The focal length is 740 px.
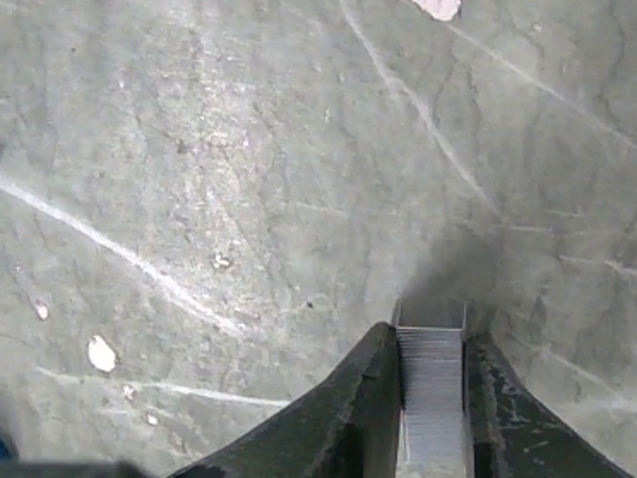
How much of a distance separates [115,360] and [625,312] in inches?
4.35

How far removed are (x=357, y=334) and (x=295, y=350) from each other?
1.4 cm

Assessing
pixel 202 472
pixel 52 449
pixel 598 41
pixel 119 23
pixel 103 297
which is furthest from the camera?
pixel 52 449

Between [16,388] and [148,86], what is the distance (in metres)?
0.081

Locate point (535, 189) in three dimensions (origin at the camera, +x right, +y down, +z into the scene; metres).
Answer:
(0.040, -0.009, 0.134)

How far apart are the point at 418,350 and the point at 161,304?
0.187 ft

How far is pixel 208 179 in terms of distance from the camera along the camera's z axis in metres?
0.151

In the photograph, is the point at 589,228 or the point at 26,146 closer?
the point at 589,228

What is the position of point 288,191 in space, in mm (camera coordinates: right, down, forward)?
(-5, -9, 148)

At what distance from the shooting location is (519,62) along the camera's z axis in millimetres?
127

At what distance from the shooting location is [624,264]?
13.4cm

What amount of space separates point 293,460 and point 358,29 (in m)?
0.080

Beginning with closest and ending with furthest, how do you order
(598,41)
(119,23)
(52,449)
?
(598,41) → (119,23) → (52,449)

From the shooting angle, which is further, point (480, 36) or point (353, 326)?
point (353, 326)

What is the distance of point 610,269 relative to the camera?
0.135 meters

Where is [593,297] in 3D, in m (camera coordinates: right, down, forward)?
(0.054, 0.011, 0.138)

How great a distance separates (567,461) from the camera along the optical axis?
7.6 centimetres

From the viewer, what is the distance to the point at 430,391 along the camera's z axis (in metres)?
0.142

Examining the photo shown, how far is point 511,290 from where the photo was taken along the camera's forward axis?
0.142 m

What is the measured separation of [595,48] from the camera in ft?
0.400

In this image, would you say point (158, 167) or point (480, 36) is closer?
point (480, 36)

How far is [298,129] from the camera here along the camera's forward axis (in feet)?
0.467
